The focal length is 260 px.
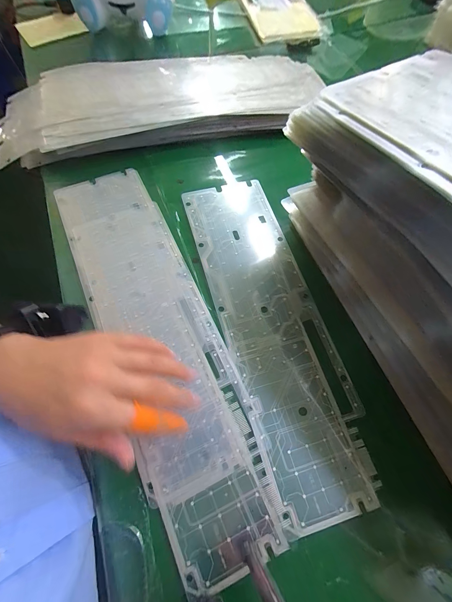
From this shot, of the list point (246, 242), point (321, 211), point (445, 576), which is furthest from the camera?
point (445, 576)

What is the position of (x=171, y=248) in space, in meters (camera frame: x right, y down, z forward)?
(-0.072, -0.068, 0.346)

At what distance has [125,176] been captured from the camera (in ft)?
1.299

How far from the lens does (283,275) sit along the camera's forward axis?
336 millimetres

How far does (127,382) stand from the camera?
192mm

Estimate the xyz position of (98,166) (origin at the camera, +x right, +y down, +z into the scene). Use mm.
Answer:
(-203, -213, 420)

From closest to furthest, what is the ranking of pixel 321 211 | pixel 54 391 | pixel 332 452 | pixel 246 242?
pixel 54 391, pixel 332 452, pixel 321 211, pixel 246 242

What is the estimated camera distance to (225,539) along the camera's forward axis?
0.711 ft

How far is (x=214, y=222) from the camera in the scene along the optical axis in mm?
367

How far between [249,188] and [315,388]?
297 millimetres

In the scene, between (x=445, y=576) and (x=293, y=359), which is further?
(x=445, y=576)

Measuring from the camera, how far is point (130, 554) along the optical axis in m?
0.212

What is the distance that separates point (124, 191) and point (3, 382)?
0.298m

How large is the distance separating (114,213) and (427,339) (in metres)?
0.389

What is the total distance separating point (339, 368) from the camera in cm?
28.4

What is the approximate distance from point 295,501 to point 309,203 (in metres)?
0.302

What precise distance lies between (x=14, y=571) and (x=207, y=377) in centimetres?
19.0

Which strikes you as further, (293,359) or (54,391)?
(293,359)

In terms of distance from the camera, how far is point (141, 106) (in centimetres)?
42.7

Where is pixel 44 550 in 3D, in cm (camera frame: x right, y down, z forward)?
(-12.9, 17.7, 17.2)

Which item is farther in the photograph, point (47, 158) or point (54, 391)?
point (47, 158)

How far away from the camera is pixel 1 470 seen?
17.9cm

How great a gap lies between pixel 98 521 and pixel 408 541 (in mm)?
1063
